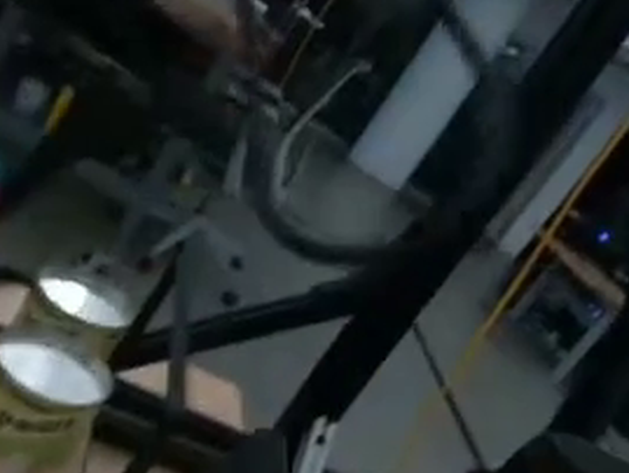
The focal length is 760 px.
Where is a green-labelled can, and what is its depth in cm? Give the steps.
Location: (75, 307)
Opposite edges: (32, 291), (125, 329)
Apparent span = √((125 - 32)² + (329 - 291)²) = 100 px
Real span ≈ 6.1 cm
Depth = focal length × real span / apparent span = 760 × 6.1 / 100 = 46.4 cm
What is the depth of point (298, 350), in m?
2.94
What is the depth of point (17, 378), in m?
0.40
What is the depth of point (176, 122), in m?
0.30
